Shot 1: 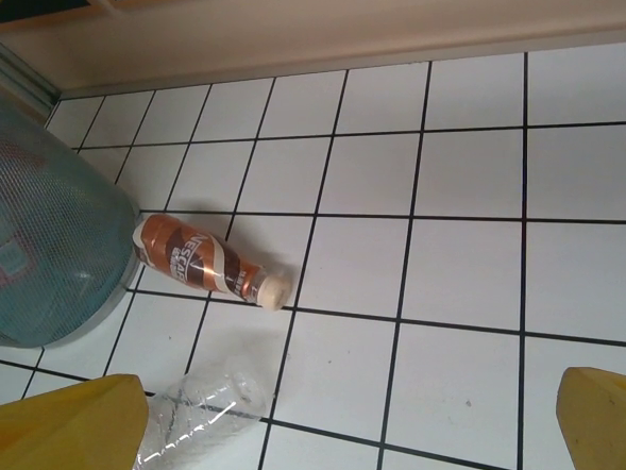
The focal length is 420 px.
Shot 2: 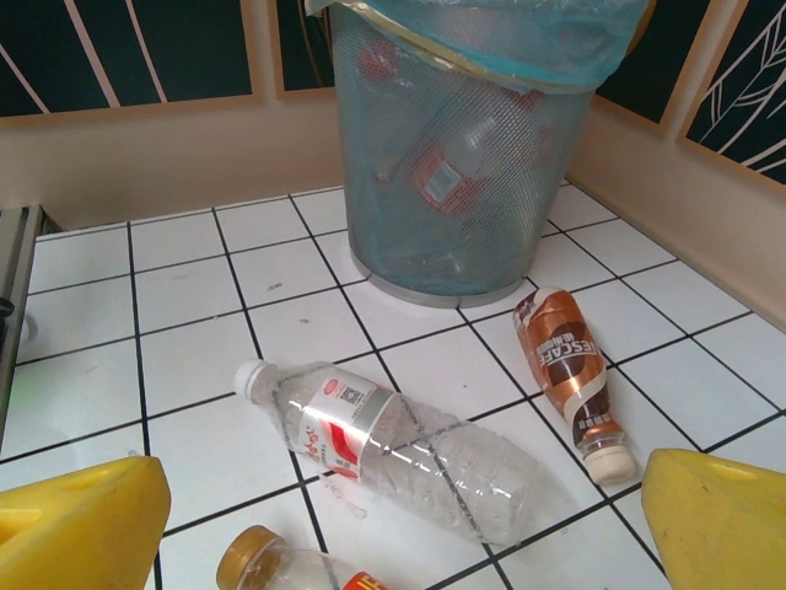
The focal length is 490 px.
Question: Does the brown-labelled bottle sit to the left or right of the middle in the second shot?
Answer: right

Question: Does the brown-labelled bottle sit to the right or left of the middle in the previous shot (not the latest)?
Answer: left

